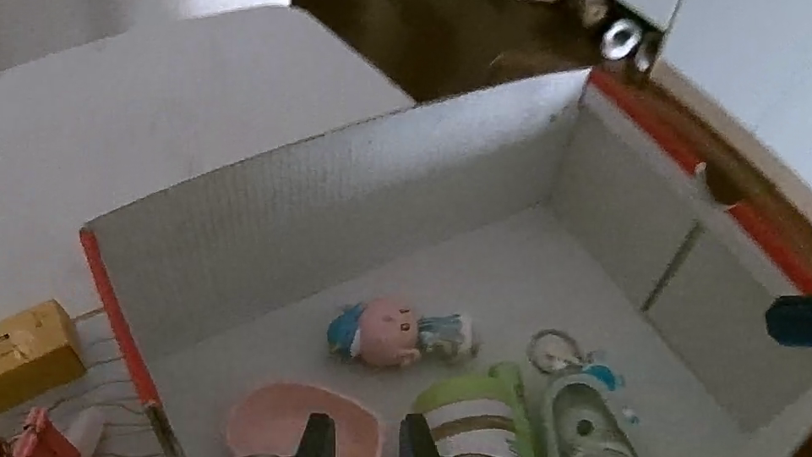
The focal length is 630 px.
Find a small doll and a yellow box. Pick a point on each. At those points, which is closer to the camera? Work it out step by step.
Small doll: pixel (400, 337), depth ≈ 28.8 cm
Yellow box: pixel (11, 362), depth ≈ 25.5 cm
Compare the depths: 25.5 < 28.8
Closer: yellow box
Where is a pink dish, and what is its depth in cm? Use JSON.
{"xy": [281, 434], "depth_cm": 26.8}
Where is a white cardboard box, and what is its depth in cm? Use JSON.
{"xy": [340, 189], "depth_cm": 28.5}
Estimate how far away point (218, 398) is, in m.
0.280
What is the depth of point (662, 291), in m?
0.318
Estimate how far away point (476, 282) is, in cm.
33.9
